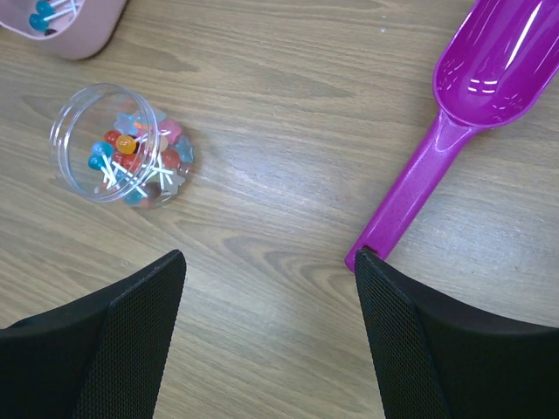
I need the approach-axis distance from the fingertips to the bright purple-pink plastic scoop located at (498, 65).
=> about 123 mm
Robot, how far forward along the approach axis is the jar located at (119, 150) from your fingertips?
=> about 126 mm
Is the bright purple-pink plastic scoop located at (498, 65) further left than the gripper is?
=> nope
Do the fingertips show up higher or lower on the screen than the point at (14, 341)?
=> higher
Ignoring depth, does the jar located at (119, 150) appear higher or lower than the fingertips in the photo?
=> higher
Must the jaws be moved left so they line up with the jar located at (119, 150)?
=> yep
